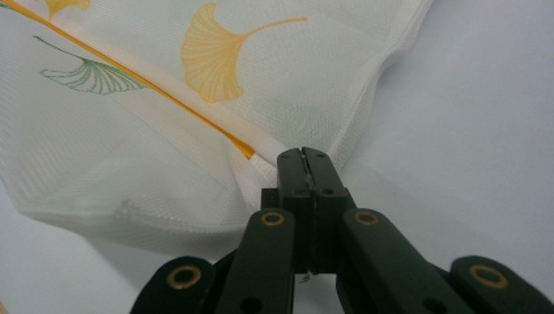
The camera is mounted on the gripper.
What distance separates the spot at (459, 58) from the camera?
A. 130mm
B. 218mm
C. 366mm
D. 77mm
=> A.
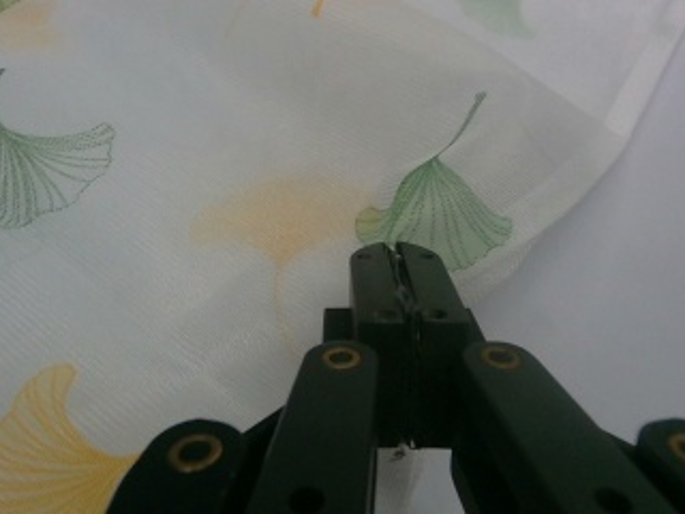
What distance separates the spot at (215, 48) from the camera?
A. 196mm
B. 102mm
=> A.
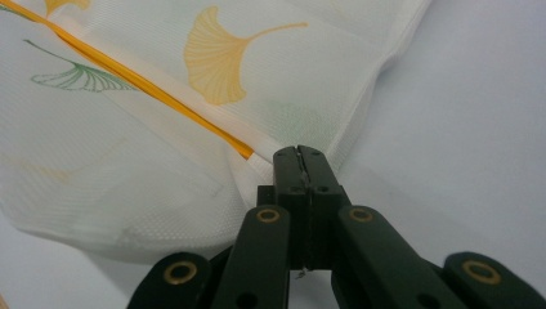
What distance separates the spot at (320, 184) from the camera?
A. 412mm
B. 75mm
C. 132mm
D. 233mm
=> B.
